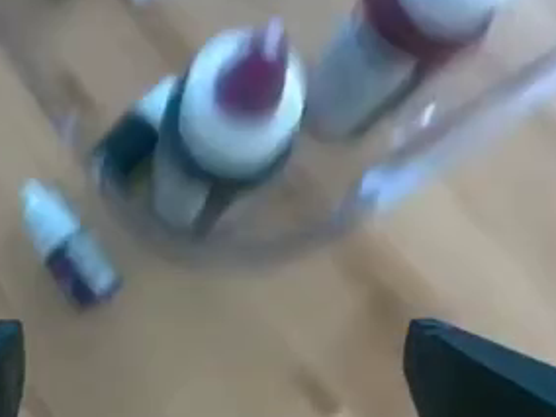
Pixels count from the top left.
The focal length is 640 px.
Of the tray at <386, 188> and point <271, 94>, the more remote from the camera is the tray at <386, 188>.
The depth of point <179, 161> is 6.8 inches.
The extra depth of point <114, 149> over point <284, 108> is 3.1 inches.
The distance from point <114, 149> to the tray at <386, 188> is 4.3 inches.
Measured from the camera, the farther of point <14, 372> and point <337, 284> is point <337, 284>.
